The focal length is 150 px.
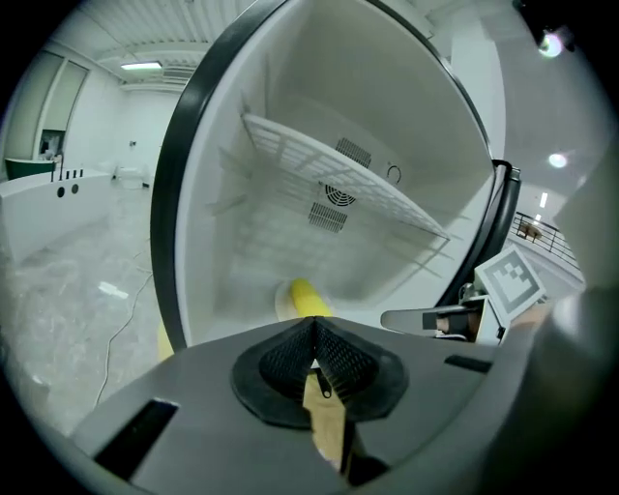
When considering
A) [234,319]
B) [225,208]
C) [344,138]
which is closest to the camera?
[225,208]

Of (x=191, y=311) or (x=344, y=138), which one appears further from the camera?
(x=344, y=138)

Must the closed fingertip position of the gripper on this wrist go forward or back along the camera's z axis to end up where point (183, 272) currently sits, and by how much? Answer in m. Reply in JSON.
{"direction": "back", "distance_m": 0.025}

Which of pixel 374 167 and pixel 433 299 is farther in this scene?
pixel 374 167

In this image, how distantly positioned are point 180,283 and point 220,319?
14.0cm

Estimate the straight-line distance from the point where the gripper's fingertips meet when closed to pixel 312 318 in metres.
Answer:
0.009

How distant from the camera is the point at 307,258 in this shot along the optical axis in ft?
1.154

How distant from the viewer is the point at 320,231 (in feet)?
1.097

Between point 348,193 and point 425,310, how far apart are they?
0.794ft

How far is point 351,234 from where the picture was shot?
14.05 inches

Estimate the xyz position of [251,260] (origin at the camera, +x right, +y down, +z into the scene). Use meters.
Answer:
(-0.133, 0.030, 0.314)

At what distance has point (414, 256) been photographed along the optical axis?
0.940 feet

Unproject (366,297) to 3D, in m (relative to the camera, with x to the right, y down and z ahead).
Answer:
(0.154, 0.141, 0.384)

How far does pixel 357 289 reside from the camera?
403 mm

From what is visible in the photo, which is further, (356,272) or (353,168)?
(356,272)

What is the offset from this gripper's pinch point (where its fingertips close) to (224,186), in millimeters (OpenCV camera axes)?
(-88, -110, 8)

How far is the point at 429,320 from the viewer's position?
4.85 inches

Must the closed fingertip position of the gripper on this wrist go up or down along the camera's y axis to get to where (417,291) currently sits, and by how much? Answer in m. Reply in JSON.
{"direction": "down", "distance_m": 0.040}

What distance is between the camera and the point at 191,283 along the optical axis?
9.9 centimetres

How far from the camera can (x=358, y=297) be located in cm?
39.3

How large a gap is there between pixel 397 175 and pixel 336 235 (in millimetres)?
225

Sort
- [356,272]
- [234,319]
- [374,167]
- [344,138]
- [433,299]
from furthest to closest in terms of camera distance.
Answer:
1. [356,272]
2. [374,167]
3. [344,138]
4. [433,299]
5. [234,319]

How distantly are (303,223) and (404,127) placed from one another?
28.4 cm

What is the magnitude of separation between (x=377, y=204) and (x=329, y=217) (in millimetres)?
110

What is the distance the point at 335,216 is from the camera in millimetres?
328

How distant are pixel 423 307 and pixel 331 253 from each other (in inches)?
9.44

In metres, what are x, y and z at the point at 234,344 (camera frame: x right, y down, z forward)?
(-0.039, 0.050, 0.062)
